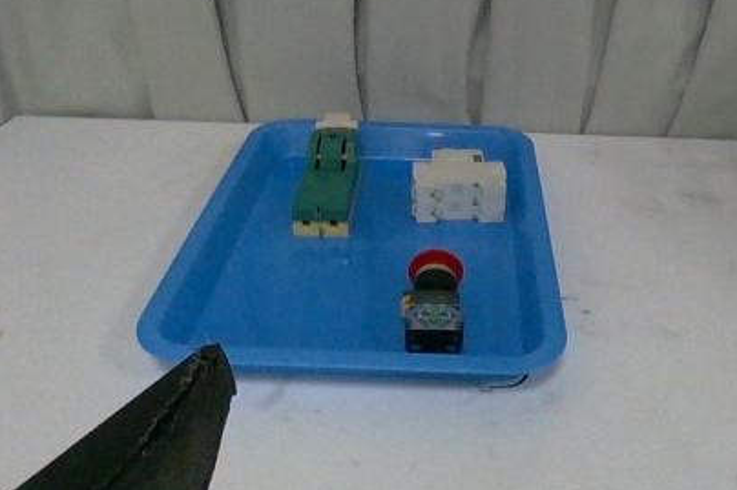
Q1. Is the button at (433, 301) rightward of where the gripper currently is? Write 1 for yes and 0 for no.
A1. 0

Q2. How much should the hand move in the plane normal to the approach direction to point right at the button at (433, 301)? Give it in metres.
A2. 0.018 metres to the left / 0.217 metres down.

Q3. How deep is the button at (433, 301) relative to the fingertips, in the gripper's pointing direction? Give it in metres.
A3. 0.292 metres.

